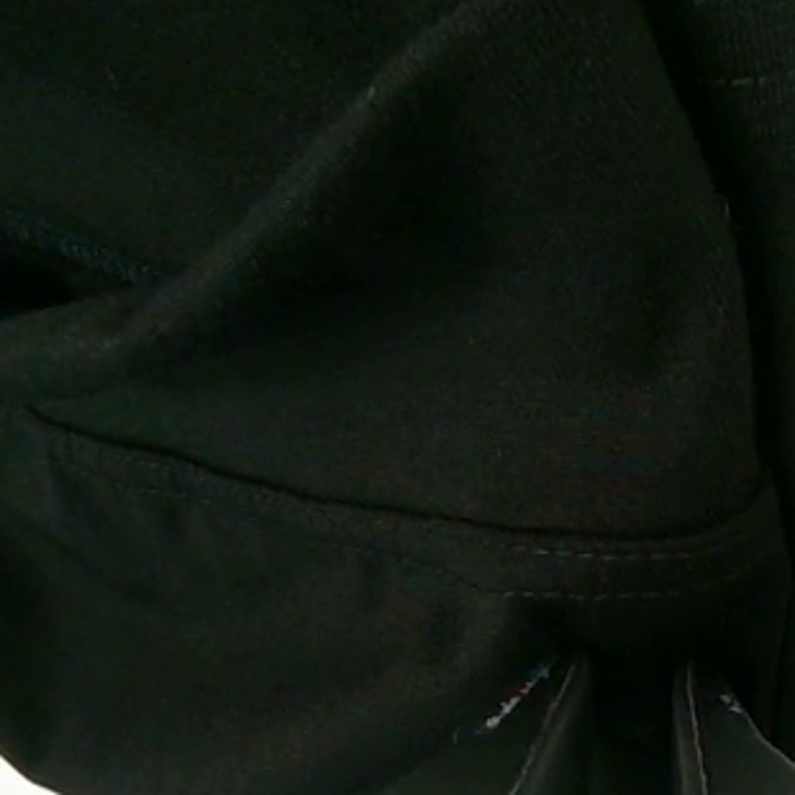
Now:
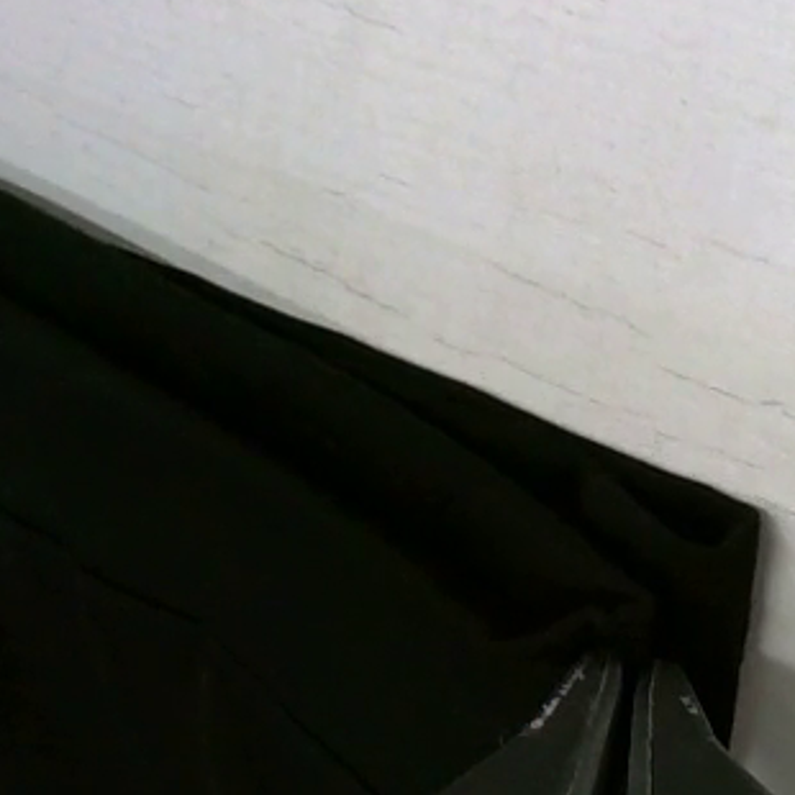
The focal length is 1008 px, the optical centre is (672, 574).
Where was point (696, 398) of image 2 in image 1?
out of view
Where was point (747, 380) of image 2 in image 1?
out of view
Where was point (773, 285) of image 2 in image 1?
out of view
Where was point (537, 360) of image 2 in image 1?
out of view
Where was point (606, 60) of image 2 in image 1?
out of view
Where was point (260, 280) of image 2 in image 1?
out of view
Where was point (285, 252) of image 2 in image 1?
out of view
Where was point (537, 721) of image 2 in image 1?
on the gripper
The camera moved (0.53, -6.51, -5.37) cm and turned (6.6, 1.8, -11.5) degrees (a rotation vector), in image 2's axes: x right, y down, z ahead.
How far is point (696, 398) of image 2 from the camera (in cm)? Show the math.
Match in image 1: out of view, so can't triangulate
Estimated depth ≈ 15.8 cm
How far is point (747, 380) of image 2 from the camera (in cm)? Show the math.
Match in image 1: out of view, so can't triangulate
Estimated depth ≈ 15.2 cm
